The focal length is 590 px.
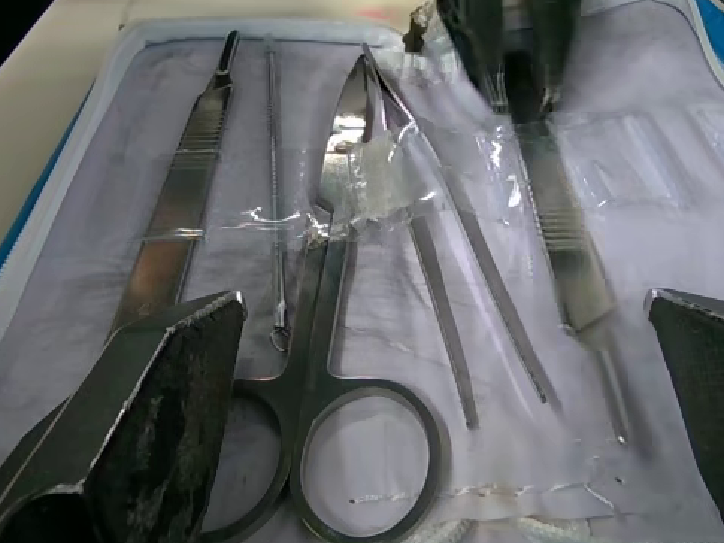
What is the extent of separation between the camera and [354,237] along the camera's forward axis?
0.114 m

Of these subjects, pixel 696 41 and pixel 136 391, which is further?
pixel 696 41

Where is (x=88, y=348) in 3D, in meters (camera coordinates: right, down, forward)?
(-0.046, 0.013, 0.100)

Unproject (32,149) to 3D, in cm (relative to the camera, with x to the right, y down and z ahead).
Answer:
(-7.5, -2.8, 13.7)

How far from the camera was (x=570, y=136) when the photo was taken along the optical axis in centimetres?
12.7

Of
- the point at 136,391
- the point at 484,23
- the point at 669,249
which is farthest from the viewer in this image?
the point at 484,23

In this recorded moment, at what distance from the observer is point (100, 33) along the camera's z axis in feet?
0.595

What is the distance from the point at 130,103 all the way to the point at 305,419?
9.8cm

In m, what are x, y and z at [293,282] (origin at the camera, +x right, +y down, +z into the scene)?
(-0.012, 0.002, 0.108)

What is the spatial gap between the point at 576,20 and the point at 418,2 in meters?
0.064

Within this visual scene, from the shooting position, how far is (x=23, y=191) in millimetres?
126

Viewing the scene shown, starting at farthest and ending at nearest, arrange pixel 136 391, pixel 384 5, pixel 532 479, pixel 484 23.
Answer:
pixel 384 5 > pixel 484 23 > pixel 532 479 > pixel 136 391

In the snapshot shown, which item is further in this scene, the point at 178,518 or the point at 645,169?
the point at 645,169

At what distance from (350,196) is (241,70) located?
58 millimetres

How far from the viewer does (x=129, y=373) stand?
0.064 meters

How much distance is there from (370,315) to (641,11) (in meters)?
0.119

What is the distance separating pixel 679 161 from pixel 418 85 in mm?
63

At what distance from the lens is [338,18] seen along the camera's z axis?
17.9 centimetres

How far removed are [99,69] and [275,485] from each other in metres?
0.133

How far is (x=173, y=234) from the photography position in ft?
0.375

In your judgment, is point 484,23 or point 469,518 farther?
point 484,23

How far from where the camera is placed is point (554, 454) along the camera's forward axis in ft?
0.278

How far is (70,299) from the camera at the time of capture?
0.104m
